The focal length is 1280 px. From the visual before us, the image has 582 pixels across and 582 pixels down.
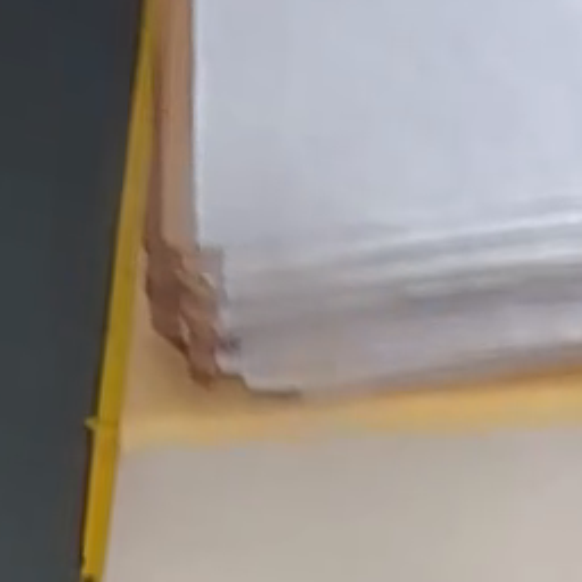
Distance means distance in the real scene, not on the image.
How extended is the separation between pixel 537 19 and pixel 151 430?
0.602 ft

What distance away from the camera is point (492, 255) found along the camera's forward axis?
1.174 feet

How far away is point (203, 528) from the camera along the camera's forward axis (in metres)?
0.380

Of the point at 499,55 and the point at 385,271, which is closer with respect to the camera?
the point at 385,271

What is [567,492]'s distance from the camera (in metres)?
0.366

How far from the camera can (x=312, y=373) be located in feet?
1.265

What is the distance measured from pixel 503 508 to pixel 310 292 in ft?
0.276

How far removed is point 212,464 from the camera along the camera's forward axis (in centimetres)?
39.4

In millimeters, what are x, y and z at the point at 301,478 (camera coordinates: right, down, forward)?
(3, 57, 386)

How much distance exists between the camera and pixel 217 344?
380 mm

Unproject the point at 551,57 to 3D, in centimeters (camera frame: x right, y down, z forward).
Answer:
(8.4, -7.5, 40.8)

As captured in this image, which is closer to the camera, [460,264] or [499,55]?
[460,264]

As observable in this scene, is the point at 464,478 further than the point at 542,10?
No

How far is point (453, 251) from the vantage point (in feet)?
1.182

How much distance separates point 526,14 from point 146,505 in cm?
20.0

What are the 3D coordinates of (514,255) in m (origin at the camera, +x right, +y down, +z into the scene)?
(0.063, -0.010, 0.357)

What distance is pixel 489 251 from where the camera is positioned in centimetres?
35.9

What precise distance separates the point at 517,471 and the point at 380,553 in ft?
0.157

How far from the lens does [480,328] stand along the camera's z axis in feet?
1.225

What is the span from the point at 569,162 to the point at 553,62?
0.049 m
